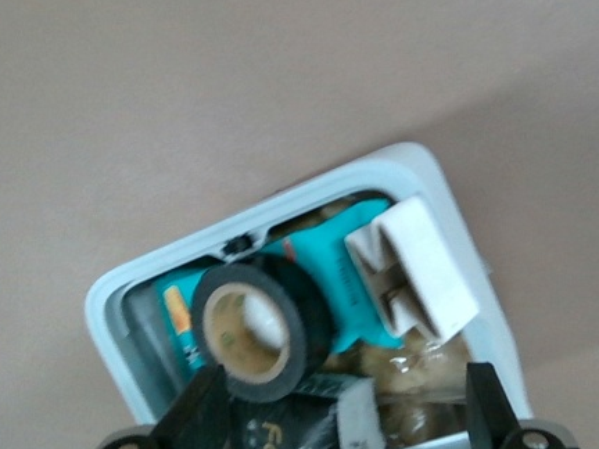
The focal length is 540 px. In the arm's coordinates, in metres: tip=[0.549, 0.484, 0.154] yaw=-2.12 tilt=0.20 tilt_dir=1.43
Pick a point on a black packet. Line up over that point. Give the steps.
Black packet: at (340, 409)
Going straight down, the gripper lands at: (375, 317)
Offset right in the picture ~ -0.015 m
Offset up in the picture ~ -0.039 m
Picture right, in the arm's axes = (cos(yaw), sin(yaw)) = (cos(-2.12), sin(-2.12)) = (-0.522, -0.853)
Picture up, in the arm's axes = (-sin(yaw), cos(yaw)) = (0.853, -0.522)
Move = offset right * picture right + offset up * picture up = -0.015 * (-0.522, -0.853) + (-0.039) * (0.853, -0.522) = (-0.025, 0.033) m
Goal = tip + move = (0.549, 0.484) + (-0.025, 0.033) = (0.524, 0.517) m
Distance to move = sqrt((-0.025)**2 + 0.033**2) = 0.041 m
Already lined up (within 0.02 m)? 0.041 >= 0.02, so no
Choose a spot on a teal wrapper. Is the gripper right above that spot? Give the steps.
Teal wrapper: at (344, 284)
Going straight down, the gripper lands at: (375, 317)
Offset right in the picture ~ -0.011 m
Offset up in the picture ~ 0.013 m
Picture right, in the arm's axes = (cos(yaw), sin(yaw)) = (cos(-2.12), sin(-2.12)) = (-0.522, -0.853)
Picture up, in the arm's axes = (-sin(yaw), cos(yaw)) = (0.853, -0.522)
Move = offset right * picture right + offset up * picture up = -0.011 * (-0.522, -0.853) + 0.013 * (0.853, -0.522) = (0.017, 0.003) m
Goal = tip + move = (0.549, 0.484) + (0.017, 0.003) = (0.566, 0.487) m
Distance to move = sqrt(0.017**2 + 0.003**2) = 0.017 m
Lined up (within 0.02 m)? 0.017 < 0.02, so yes
